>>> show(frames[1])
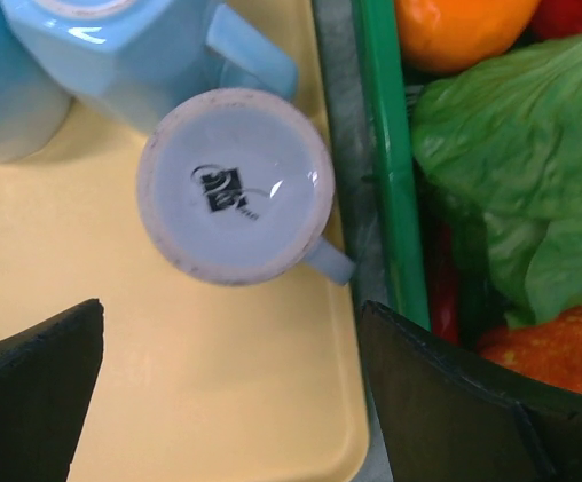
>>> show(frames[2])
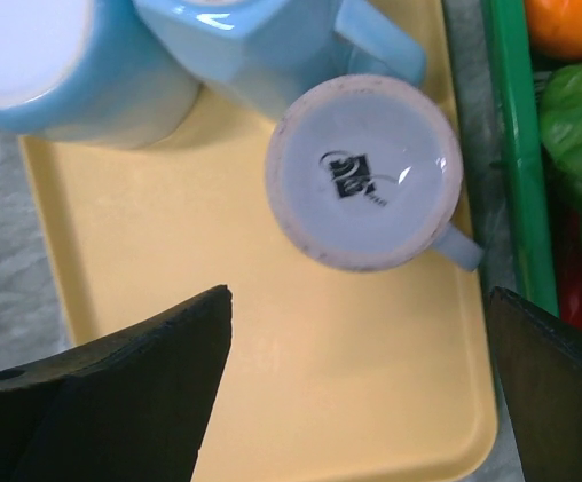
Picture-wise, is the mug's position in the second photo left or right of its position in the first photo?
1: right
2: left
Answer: 1
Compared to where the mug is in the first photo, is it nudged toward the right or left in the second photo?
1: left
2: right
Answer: 2
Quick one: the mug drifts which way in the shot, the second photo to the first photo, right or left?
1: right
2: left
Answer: 2
